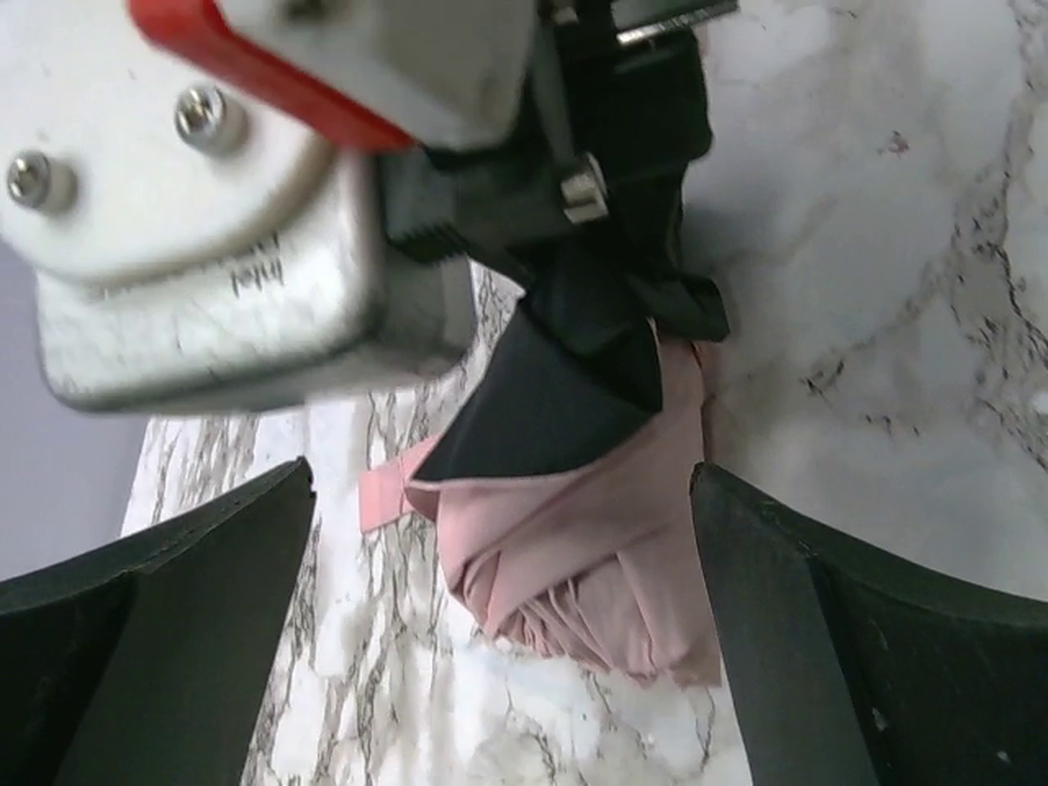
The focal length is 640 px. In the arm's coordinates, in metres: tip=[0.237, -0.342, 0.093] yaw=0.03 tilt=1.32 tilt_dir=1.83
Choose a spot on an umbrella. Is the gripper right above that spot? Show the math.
Umbrella: pixel (609, 539)
Spot straight below the gripper: (526, 487)
Gap right in the picture ≈ 0.009 m
Gap up in the picture ≈ -0.011 m
Picture right, in the arm's axes = (cos(yaw), sin(yaw)) = (cos(0.03), sin(0.03)) = (1.000, 0.030)
Picture up, in the arm's axes = (-sin(yaw), cos(yaw)) = (-0.030, 1.000)
Move = gap right × picture right + gap up × picture up = 0.009 × (1.000, 0.030) + (-0.011) × (-0.030, 1.000) = (0.009, -0.011) m
New position = tip + move = (0.237, -0.342) + (0.009, -0.011) = (0.246, -0.353) m
Length of the move = √(0.009² + (-0.011)²) = 0.014 m
Lined up (within 0.02 m)? 0.014 < 0.02, so yes
